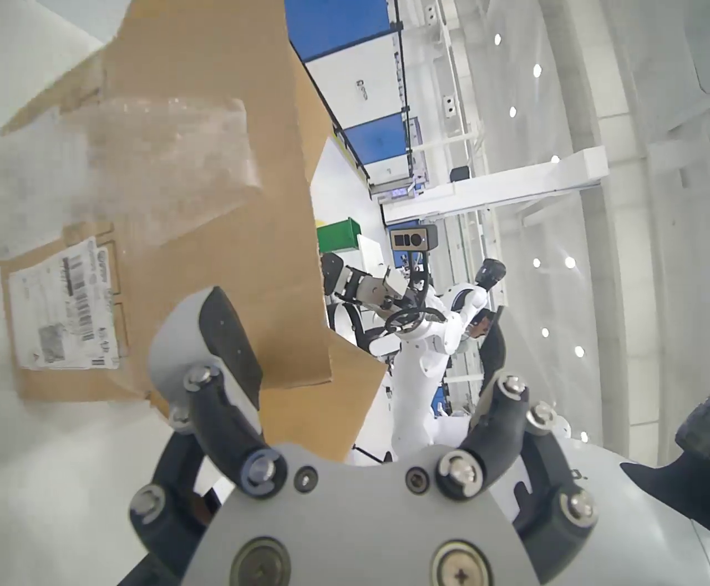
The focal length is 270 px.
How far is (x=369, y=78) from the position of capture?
9.673 ft

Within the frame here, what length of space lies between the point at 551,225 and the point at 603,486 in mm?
8548

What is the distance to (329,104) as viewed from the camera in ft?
10.803

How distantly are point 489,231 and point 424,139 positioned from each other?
324.3 cm

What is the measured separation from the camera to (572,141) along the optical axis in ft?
20.778

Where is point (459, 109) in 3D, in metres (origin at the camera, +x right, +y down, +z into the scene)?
(2.304, -4.395, 6.190)

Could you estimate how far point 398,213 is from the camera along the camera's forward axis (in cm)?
701.0

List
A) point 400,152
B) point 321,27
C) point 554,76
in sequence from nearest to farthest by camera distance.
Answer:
point 321,27 < point 400,152 < point 554,76

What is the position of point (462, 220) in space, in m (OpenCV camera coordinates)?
(2.976, -2.171, 7.873)

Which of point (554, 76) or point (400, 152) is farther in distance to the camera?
point (554, 76)

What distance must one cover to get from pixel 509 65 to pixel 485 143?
6.488 ft

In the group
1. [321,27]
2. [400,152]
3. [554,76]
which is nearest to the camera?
[321,27]

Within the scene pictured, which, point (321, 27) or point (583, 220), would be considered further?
point (583, 220)

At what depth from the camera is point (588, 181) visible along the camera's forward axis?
572.5 centimetres

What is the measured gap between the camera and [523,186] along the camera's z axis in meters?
6.393

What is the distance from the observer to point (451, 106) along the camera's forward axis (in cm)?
617.5

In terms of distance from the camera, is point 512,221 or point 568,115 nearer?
point 568,115

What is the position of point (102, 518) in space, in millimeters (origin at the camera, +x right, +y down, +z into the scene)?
(-252, 217, 227)

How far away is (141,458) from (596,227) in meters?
8.325

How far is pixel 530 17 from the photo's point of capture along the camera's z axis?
5566 mm

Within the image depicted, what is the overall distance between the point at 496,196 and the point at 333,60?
211.08 inches

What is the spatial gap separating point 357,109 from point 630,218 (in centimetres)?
620.7

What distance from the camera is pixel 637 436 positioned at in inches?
213.58
